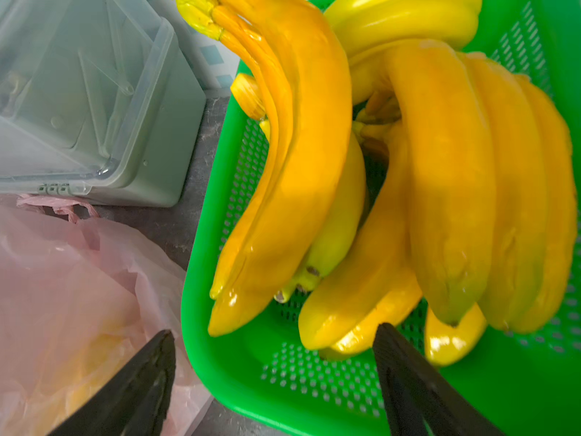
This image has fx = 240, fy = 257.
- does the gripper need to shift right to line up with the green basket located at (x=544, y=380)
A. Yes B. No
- A
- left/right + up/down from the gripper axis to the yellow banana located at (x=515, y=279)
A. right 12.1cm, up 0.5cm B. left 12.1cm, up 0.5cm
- A
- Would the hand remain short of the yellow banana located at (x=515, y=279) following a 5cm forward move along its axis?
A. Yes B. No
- B
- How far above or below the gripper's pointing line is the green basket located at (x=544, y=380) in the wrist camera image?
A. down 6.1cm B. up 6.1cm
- A
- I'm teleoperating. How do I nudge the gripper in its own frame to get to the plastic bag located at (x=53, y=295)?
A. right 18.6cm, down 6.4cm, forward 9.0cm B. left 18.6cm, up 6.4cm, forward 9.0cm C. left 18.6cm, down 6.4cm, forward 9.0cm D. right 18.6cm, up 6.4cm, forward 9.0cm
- C
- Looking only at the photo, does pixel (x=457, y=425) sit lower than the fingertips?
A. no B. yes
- B
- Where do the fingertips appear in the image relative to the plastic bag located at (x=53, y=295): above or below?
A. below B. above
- A
